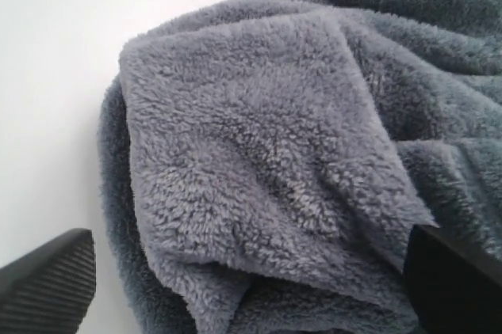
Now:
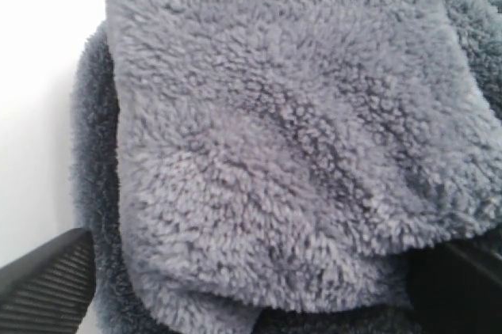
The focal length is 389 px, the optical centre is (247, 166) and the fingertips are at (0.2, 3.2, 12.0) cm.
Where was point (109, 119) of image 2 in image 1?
[126, 149]
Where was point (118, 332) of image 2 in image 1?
[144, 307]
